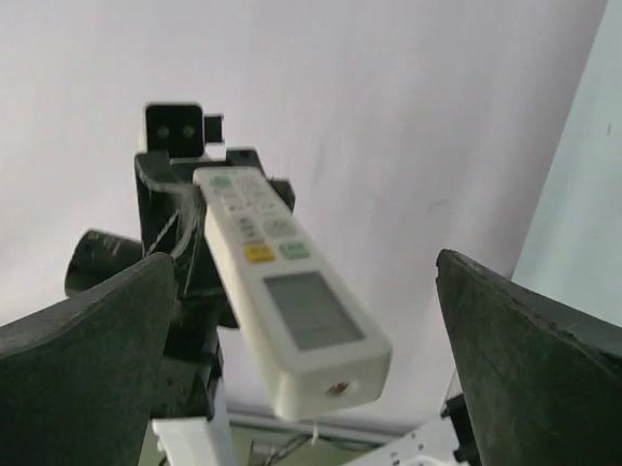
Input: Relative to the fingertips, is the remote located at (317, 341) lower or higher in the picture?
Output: The remote located at (317, 341) is lower in the picture.
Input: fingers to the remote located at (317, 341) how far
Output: That's about 3.0 centimetres.
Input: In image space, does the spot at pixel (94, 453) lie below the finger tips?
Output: Yes.
